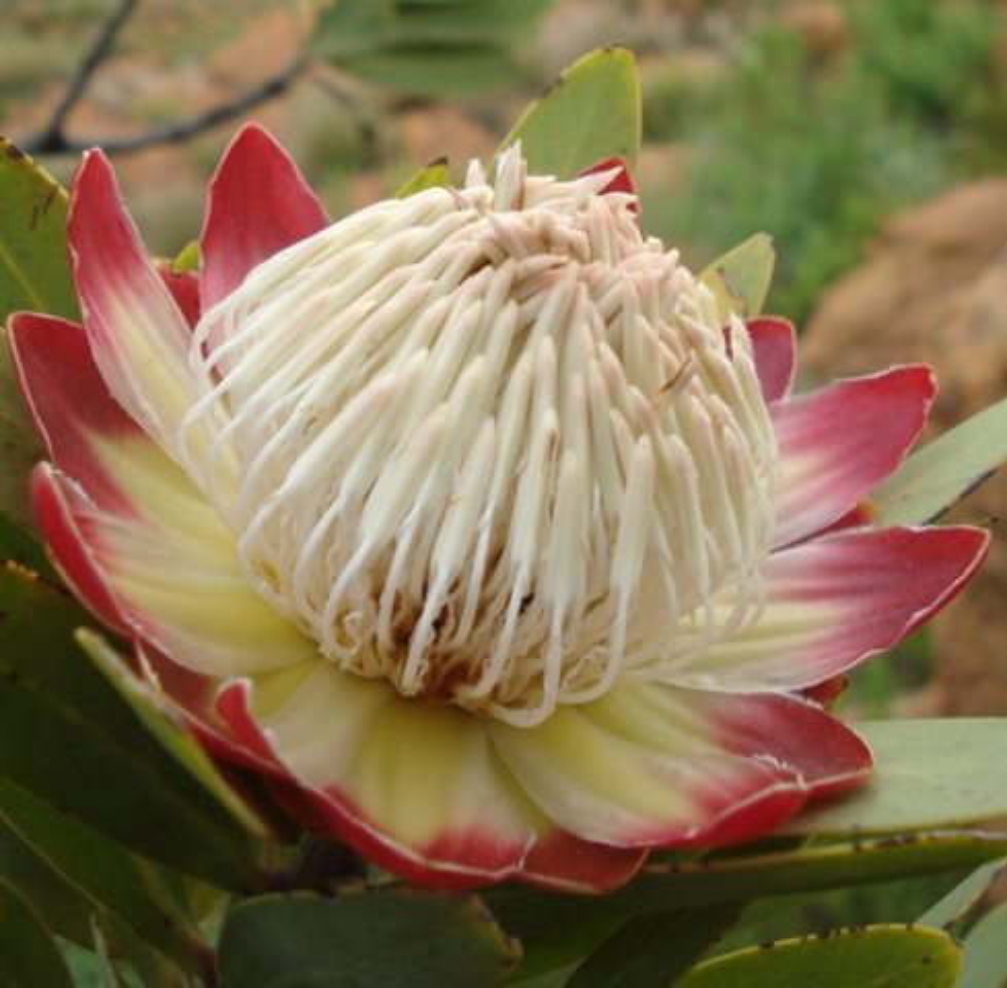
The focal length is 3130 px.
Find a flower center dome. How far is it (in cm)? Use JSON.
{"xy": [491, 443], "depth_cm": 26.2}
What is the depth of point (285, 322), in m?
0.274
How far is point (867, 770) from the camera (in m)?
0.259
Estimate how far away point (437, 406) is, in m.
0.264
